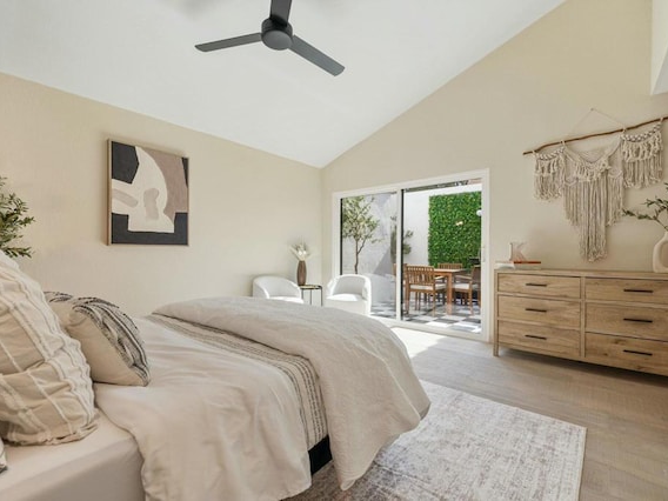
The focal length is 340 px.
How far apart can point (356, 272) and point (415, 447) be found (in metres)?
3.67

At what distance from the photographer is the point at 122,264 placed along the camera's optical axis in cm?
338

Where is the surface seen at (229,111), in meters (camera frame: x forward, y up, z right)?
(3.85, 1.57, -1.17)

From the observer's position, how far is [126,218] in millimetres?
3374

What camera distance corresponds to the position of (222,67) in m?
3.32

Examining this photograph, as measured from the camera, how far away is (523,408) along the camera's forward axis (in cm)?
229

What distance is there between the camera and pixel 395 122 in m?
4.75

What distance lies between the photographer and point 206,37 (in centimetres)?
300

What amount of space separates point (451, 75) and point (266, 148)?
251 cm

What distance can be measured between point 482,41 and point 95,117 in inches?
159

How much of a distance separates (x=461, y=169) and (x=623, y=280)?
6.57 feet

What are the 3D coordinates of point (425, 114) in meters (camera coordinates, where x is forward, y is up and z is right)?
(4.45, 1.77, 1.19)

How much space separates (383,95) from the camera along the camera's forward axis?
425 cm

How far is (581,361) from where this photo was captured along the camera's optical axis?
123 inches

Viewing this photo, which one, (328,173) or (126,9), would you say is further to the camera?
(328,173)

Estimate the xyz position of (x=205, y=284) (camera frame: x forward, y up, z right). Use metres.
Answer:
(4.05, -0.40, -1.53)

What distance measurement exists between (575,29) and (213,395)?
4534mm

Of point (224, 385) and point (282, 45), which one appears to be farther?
point (282, 45)

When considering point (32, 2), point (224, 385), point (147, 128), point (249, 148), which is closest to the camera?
point (224, 385)

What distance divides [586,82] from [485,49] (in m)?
1.12

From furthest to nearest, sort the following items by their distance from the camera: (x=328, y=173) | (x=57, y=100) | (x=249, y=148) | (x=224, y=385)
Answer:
(x=328, y=173) → (x=249, y=148) → (x=57, y=100) → (x=224, y=385)

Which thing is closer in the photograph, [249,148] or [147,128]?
[147,128]

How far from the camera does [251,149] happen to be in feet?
14.8
